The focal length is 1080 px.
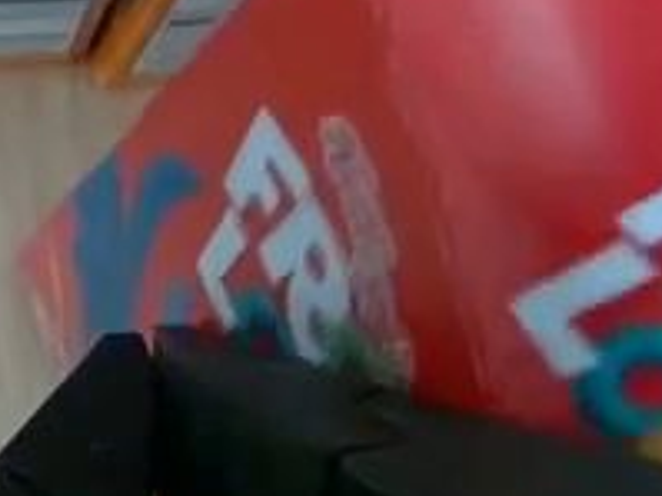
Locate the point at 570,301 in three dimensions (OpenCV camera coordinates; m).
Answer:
(0.015, 0.003, 0.078)

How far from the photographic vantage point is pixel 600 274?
7.8cm

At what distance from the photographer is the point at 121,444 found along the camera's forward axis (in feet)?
0.247

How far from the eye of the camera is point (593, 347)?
0.255ft

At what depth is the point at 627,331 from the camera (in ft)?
0.256

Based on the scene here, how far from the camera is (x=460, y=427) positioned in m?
0.072

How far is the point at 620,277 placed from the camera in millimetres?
78

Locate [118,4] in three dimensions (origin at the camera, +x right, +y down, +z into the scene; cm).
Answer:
(-3.4, -3.9, 16.8)

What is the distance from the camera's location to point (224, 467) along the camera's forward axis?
0.249 ft

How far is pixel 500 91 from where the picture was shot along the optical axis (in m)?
0.078

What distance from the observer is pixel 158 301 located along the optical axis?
0.416 ft
